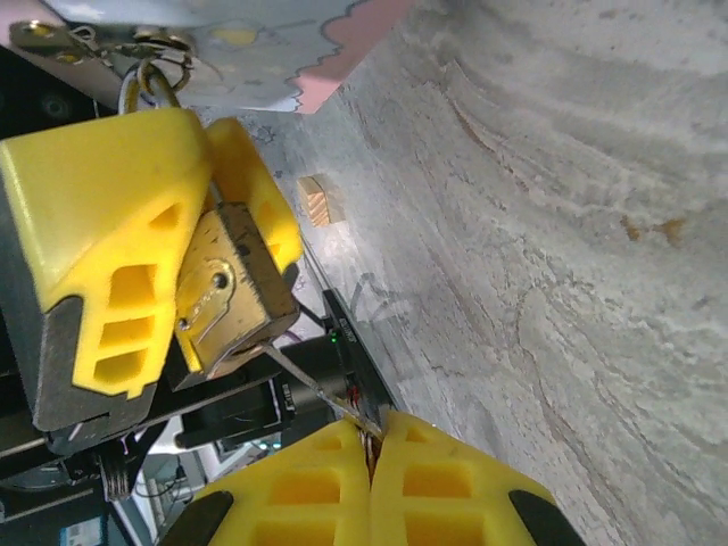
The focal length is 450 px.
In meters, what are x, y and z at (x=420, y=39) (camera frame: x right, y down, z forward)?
(0.017, -0.071, 0.134)

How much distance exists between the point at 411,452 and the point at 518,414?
68 millimetres

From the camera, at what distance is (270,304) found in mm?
81

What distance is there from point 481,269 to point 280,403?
0.293 m

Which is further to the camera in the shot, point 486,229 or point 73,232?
point 486,229

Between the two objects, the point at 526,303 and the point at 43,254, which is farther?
the point at 526,303

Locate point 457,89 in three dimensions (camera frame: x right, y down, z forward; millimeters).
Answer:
(25, -50, 119)

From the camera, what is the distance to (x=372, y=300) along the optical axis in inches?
11.38

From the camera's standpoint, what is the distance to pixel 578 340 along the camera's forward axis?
9.6 cm

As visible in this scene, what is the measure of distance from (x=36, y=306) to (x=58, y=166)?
0.082 feet

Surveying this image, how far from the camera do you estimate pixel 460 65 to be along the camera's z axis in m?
0.115

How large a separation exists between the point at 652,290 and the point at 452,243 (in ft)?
0.255

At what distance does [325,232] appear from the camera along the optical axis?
1.382 ft

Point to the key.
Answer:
[320, 393]

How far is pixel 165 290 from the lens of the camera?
90mm

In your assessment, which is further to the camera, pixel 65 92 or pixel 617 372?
pixel 65 92

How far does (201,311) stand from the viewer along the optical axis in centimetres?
8.9

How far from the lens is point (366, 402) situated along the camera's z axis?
365mm

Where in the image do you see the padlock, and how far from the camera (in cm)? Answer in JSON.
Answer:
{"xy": [233, 290], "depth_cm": 8.3}
